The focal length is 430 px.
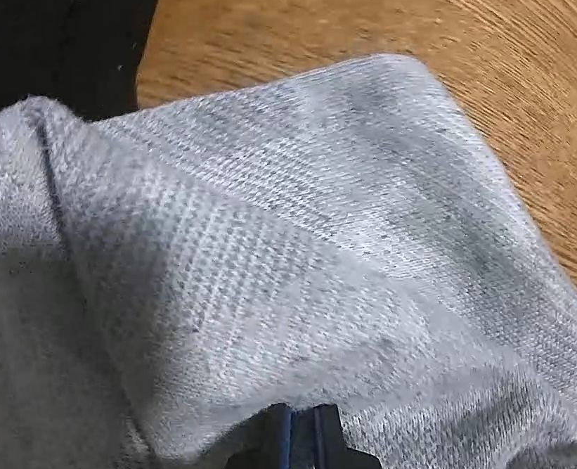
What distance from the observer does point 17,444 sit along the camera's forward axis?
9.8cm

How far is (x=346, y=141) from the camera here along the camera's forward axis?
0.470ft

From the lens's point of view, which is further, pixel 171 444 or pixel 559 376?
pixel 559 376

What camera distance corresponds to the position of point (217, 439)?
0.107 metres

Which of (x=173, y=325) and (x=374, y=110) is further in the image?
(x=374, y=110)

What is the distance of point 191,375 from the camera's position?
10.6 cm

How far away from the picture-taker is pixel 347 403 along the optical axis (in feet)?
0.384

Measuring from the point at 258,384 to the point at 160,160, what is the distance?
69 mm

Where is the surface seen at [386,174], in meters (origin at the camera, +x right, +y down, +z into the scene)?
(0.033, -0.021, 0.143)

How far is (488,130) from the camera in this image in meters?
0.182

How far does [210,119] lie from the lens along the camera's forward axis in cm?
13.4

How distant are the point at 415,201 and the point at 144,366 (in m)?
0.101

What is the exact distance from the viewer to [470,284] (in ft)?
0.478

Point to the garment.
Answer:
(229, 260)

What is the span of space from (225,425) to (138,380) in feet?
0.087

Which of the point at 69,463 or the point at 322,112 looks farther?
the point at 322,112

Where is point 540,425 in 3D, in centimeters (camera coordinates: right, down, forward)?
(9.6, 6.8, 13.2)

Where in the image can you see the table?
[511, 34]

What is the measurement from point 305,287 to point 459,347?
0.060 metres
